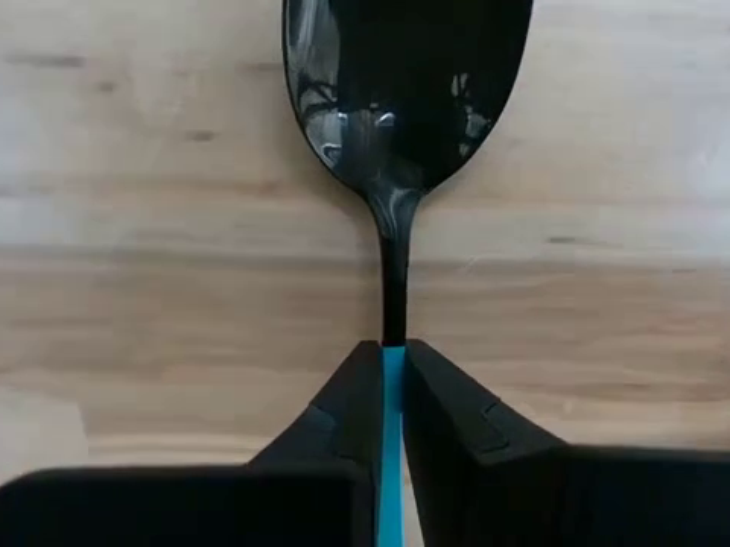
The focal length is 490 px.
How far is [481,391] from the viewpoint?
78 mm

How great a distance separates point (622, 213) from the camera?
10.9 cm

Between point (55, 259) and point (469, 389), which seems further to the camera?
point (55, 259)

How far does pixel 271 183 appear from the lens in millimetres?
100

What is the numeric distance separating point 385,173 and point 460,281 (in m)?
0.033

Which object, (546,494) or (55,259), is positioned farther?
(55,259)

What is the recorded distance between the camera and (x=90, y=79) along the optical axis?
0.090m

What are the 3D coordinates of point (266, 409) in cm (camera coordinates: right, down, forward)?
(-2.4, 3.3, 11.8)

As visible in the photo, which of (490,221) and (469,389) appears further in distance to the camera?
(490,221)

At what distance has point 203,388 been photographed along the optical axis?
11.4cm

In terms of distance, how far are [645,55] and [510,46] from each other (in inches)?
1.23

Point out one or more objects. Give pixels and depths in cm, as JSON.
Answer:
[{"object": "spoon", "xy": [403, 91], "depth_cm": 8.8}]

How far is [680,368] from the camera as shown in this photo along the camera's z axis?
125 mm

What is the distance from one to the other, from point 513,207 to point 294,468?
8.5 cm

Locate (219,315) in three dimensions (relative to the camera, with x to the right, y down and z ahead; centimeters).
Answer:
(-3.2, 0.9, 10.8)

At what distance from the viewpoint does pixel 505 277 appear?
11.2 centimetres

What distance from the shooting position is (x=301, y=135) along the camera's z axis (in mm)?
97
